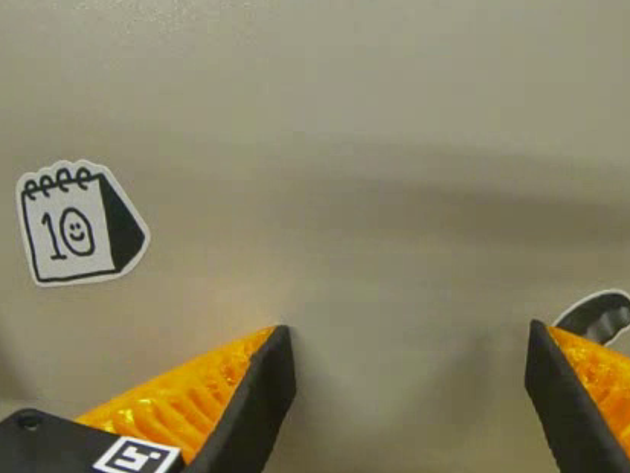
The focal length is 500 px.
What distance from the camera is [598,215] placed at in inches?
6.02

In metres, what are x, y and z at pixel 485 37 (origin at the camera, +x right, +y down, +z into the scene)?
(0.056, -0.073, 0.140)

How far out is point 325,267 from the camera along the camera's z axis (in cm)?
16.4

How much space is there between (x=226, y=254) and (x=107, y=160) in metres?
0.056

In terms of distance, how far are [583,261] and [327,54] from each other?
0.123 meters

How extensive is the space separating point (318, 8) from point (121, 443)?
149 millimetres

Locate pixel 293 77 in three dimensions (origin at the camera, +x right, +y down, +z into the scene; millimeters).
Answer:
(-8, -57, 149)

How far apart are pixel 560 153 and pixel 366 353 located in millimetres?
105

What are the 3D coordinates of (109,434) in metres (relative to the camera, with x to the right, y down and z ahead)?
(-0.044, 0.049, 0.088)

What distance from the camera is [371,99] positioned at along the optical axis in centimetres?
14.9

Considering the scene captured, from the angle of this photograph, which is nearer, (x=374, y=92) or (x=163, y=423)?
(x=163, y=423)

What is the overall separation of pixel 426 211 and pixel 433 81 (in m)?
0.049

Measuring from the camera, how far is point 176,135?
6.15 inches

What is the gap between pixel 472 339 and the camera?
16.9 cm

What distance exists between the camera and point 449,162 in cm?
15.2

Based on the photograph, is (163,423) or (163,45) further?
(163,45)

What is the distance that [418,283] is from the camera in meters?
0.164

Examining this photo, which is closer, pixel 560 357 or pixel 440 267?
pixel 560 357

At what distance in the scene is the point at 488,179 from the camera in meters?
0.153

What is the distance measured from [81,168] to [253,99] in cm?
7.1

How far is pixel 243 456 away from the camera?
0.357 feet
